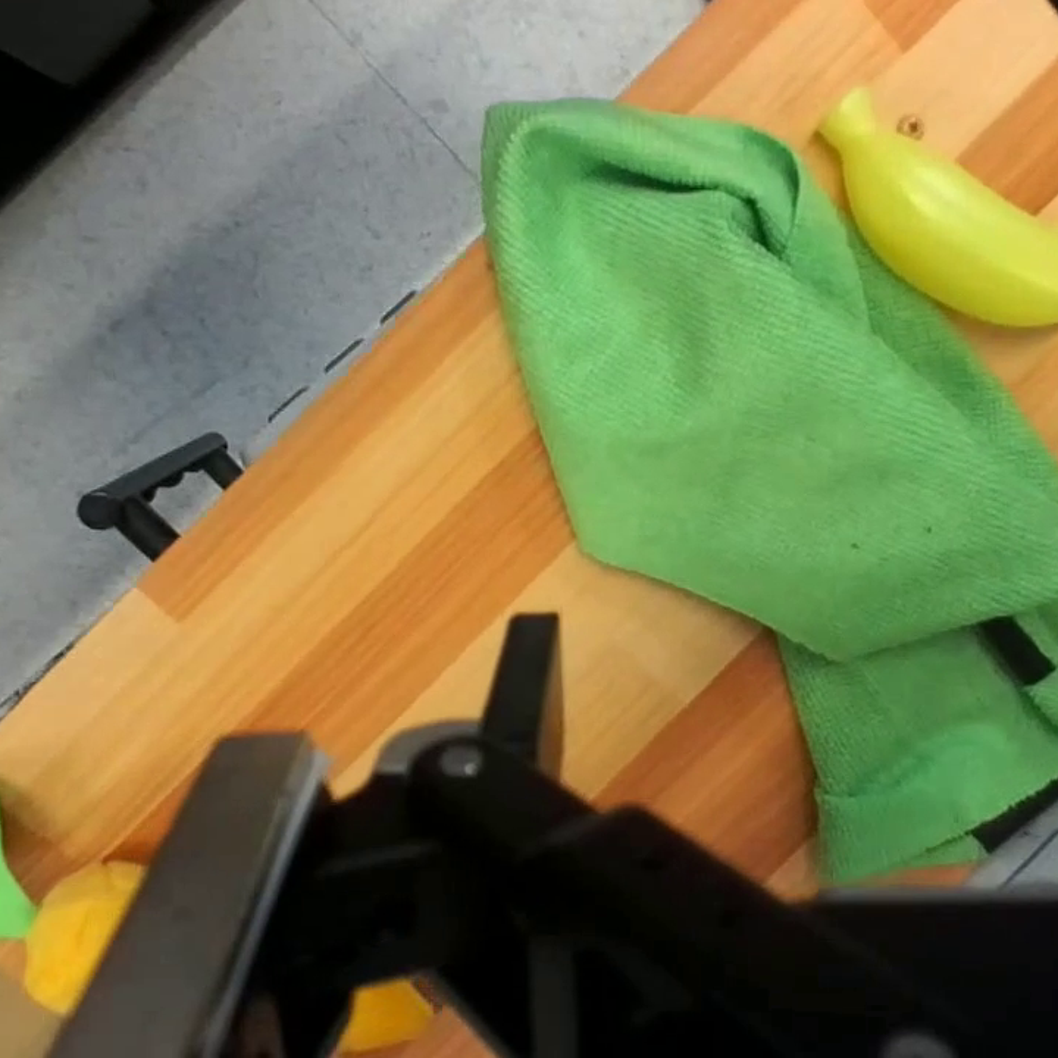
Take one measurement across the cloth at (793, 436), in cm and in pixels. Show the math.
Actual size ≈ 24.4 cm
Opposite edges: (552, 101), (1047, 788)
Size in the image = √((1047 − 552)² + (788 − 101)²) = 847 px
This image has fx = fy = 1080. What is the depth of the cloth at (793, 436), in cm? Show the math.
Distance = focal length × actual size ÷ size in the image = 1080 × 24.4 ÷ 847 = 31.1 cm
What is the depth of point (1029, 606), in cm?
30.0
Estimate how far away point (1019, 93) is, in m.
0.304
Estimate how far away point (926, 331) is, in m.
0.302
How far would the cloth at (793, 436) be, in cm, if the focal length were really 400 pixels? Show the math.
Distance = focal length × actual size ÷ size in the image = 400 × 24.4 ÷ 847 = 11.5 cm
